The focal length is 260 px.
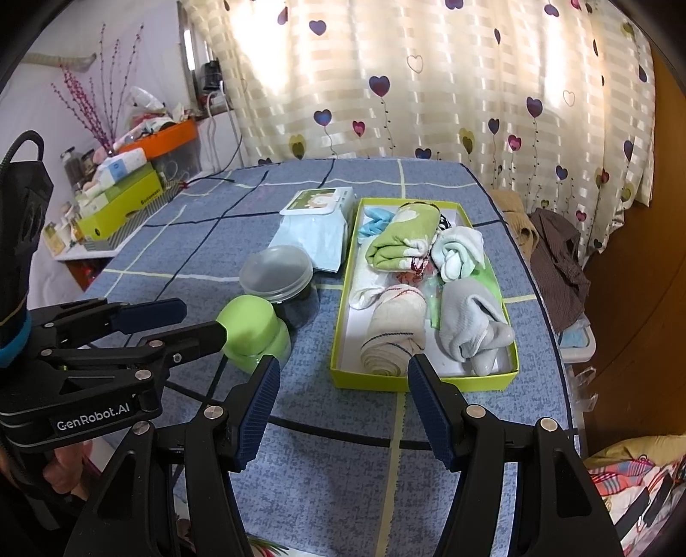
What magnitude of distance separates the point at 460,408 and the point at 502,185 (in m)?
0.824

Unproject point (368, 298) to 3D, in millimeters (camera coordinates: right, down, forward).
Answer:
(25, 7, 246)

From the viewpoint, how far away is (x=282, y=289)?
22.0 cm

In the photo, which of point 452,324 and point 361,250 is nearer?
point 452,324

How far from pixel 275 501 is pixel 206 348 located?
0.124 m

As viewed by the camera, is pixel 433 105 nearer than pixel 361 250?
No

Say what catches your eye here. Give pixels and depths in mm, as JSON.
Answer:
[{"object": "shallow lime-green cardboard tray", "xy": [390, 383], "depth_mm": 189}, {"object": "towel", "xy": [405, 238], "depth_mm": 215}]

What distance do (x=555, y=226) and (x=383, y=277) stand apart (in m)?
0.810

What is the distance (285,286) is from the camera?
0.727ft

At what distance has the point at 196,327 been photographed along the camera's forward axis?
0.128 m

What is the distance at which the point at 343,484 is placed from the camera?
0.152 meters

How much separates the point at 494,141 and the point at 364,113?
367 millimetres

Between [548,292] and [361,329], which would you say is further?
[548,292]

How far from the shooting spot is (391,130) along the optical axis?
0.637 meters

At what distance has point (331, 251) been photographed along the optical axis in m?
0.274

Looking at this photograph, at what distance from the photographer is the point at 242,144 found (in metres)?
0.667

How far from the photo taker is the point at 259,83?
53.4 centimetres

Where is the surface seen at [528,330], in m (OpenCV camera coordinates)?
(0.192, 0.040, 0.220)
